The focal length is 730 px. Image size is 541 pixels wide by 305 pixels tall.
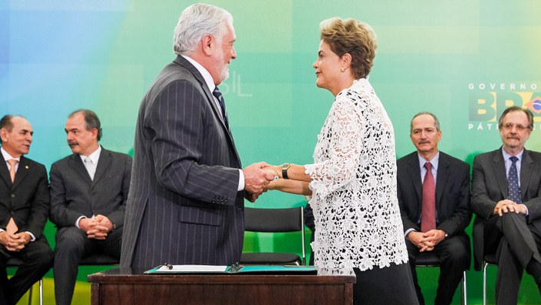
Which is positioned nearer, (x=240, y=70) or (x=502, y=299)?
(x=502, y=299)

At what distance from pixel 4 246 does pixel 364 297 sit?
148 inches

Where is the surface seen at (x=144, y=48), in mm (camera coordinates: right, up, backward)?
(-1110, 920, -6427)

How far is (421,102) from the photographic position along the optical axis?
644 centimetres

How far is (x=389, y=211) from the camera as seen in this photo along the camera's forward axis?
282cm

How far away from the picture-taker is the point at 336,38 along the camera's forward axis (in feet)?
9.94

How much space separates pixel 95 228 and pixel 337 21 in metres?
3.28

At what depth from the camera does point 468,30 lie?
649 cm

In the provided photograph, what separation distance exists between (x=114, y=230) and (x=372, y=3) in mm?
2973

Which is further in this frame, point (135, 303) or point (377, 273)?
point (377, 273)

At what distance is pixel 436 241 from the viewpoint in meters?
5.75

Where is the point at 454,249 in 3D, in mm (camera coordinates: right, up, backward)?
(1430, -753, -5694)

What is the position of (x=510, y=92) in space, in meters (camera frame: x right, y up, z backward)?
(2.12, 0.53, -6.46)

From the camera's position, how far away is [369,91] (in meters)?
2.91

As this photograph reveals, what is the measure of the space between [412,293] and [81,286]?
4.27m

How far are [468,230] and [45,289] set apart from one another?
377 cm

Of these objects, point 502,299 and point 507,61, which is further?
point 507,61

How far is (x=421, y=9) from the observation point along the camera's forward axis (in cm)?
650

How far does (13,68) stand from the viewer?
6378 mm

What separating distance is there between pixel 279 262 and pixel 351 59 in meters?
2.83

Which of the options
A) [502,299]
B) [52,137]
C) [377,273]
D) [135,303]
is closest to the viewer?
[135,303]

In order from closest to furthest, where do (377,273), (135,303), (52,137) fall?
(135,303) < (377,273) < (52,137)

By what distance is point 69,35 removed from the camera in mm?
6422
